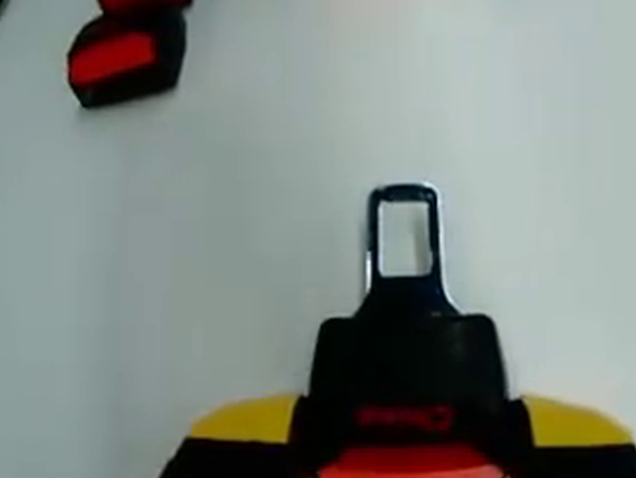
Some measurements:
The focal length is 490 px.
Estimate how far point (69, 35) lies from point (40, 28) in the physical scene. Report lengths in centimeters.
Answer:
About 3.8 centimetres.
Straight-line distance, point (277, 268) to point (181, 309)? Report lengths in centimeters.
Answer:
About 3.6 centimetres.
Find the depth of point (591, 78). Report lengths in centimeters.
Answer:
About 16.1 centimetres.
